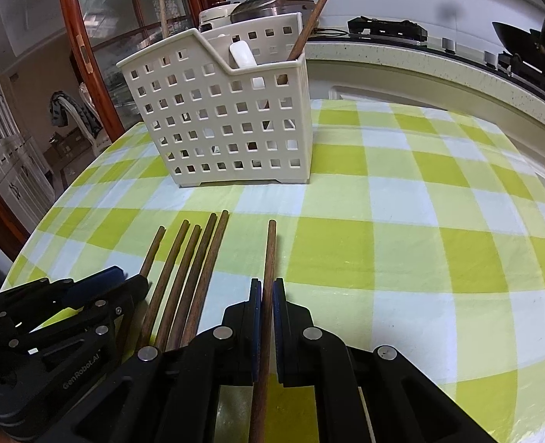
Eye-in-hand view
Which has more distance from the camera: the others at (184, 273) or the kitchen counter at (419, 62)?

kitchen counter

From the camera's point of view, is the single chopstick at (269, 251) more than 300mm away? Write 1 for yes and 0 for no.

0

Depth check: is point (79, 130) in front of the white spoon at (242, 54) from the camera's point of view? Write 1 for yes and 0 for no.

0

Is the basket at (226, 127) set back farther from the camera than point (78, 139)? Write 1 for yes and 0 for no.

0

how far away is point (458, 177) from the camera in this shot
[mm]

187

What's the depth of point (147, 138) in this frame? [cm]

39.4

